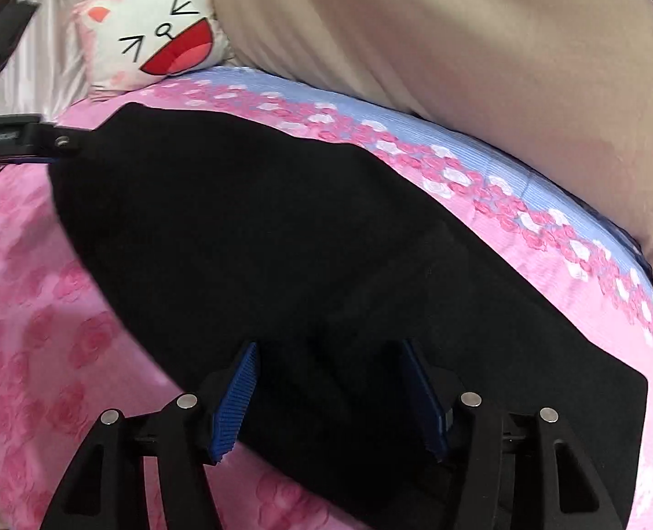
1. I want to know how far the spot at (360, 234) is from the camera.
6.6 inches
2. Which one is farther, camera-wise: the spot at (151, 252) or the spot at (278, 356)?
The spot at (151, 252)
3. The spot at (209, 160) closer than the spot at (107, 220)?
No
